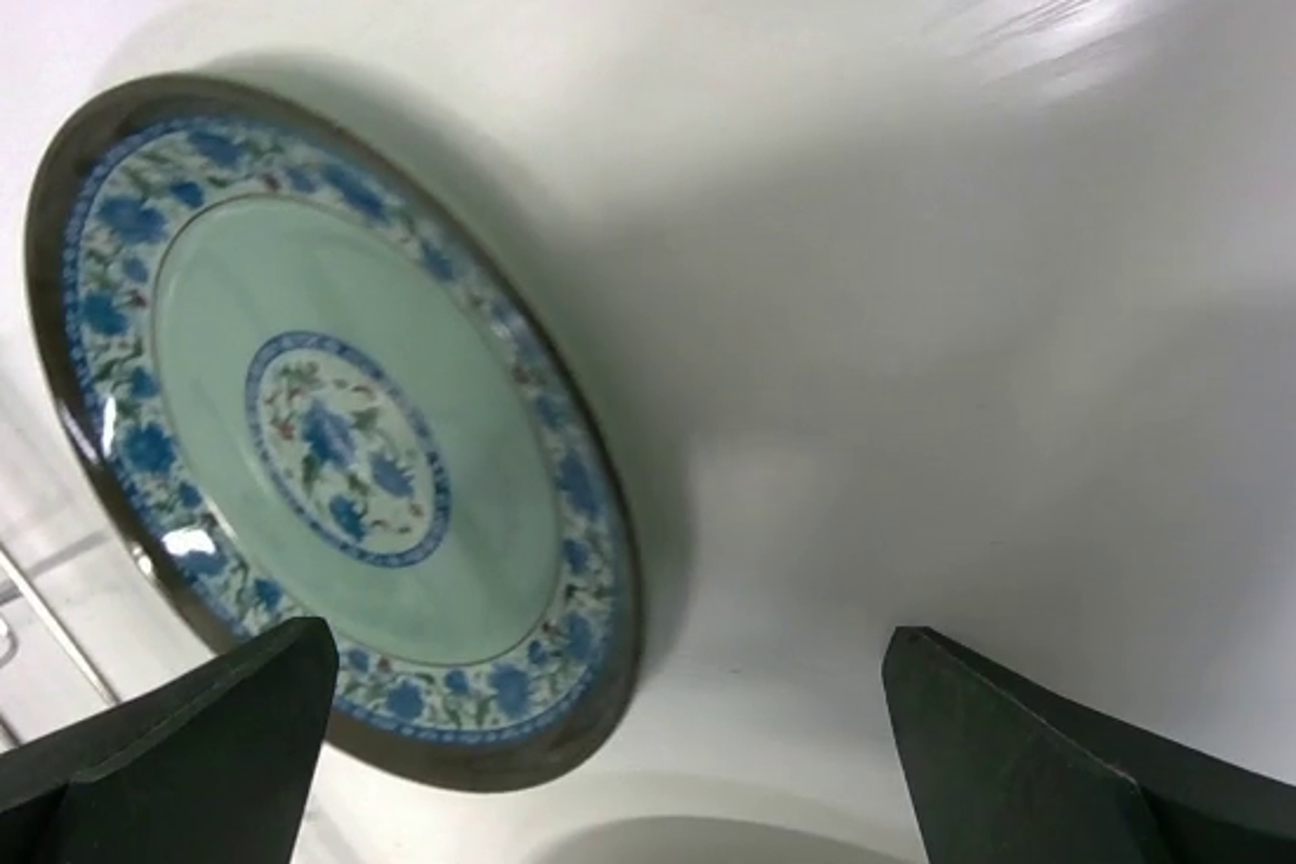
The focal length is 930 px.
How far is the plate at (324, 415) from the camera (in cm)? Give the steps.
Actual span ~ 15.3 cm
Opposite edges: (111, 92), (552, 777)
Span in pixels = sqrt((552 - 111)**2 + (777 - 92)**2) = 815 px
Depth = focal length * actual span / span in pixels = 930 * 15.3 / 815 = 17.5 cm
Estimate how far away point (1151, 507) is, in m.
0.119
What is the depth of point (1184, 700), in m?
0.130
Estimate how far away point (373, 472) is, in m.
0.183
